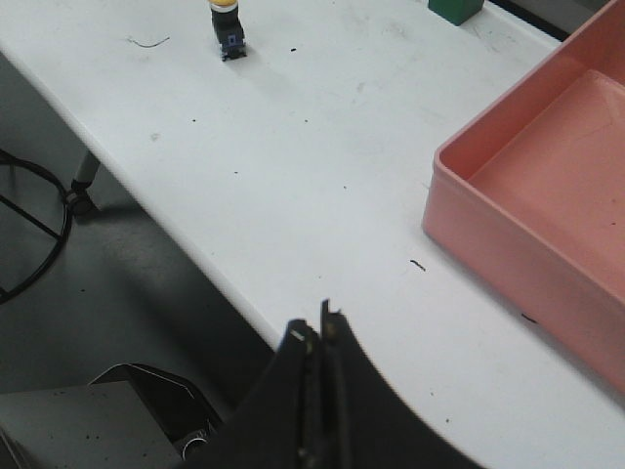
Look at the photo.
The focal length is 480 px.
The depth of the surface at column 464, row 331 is 39.4 centimeters.
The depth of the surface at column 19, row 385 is 106.9 centimeters.
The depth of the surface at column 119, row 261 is 122.2 centimeters.
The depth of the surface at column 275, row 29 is 57.3 centimeters.
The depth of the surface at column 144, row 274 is 120.6 centimeters.
